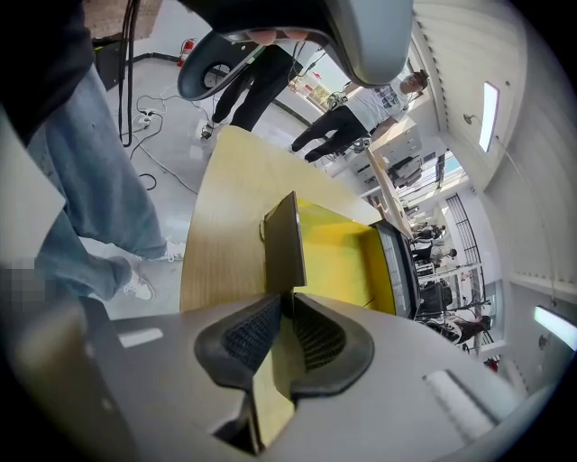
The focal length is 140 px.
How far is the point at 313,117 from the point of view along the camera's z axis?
162.78 inches

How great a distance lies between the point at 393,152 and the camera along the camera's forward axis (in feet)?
14.808

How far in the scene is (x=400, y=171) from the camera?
17.897 ft
